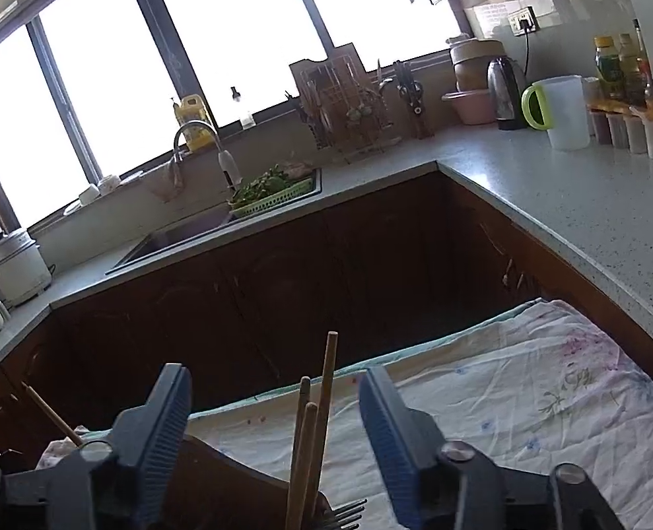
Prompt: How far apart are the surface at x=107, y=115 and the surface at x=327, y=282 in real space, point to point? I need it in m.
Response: About 1.42 m.

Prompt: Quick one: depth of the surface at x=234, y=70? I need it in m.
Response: About 1.65 m.

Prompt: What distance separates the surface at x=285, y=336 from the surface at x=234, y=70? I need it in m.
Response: About 1.19 m.

